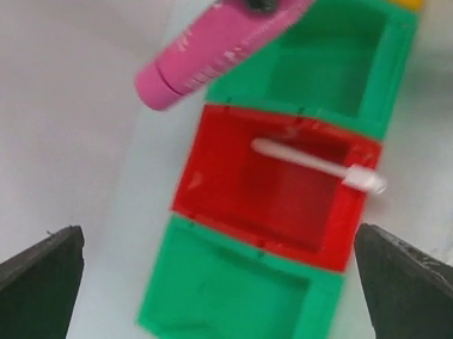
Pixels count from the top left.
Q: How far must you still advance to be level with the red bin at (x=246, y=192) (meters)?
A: 0.225 meters.
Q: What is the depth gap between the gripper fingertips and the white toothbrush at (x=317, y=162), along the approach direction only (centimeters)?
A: 20.1 centimeters.
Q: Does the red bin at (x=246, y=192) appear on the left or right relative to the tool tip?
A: Right.
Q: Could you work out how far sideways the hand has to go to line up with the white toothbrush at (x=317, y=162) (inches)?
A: 3.6 inches to the right.
